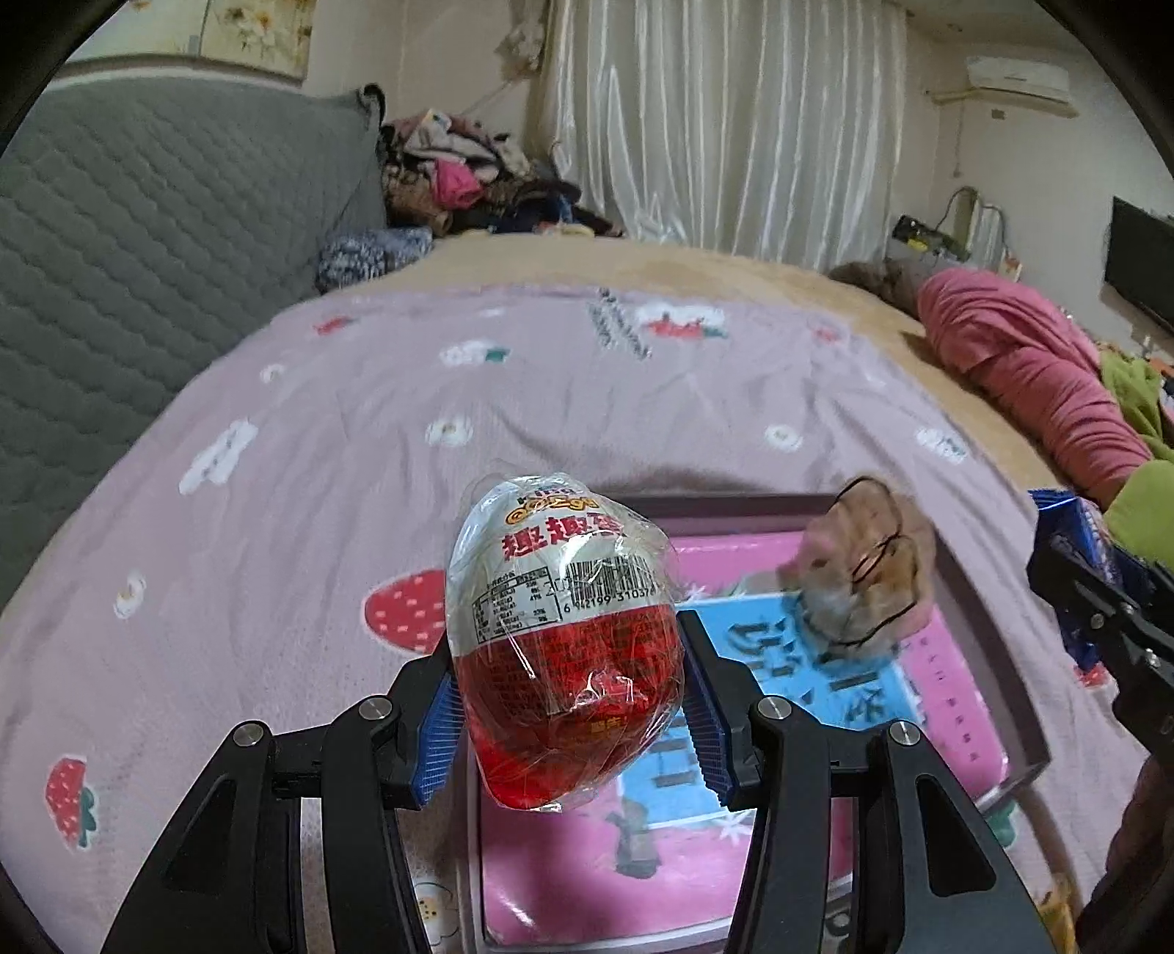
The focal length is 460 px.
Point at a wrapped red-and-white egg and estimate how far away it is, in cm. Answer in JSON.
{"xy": [563, 639], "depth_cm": 8.1}
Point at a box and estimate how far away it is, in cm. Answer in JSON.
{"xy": [954, 572], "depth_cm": 22.8}
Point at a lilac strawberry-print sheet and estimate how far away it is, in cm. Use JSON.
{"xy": [367, 440], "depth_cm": 32.2}
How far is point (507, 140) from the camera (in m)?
1.640
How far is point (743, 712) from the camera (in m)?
0.077
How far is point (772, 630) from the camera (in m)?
0.225
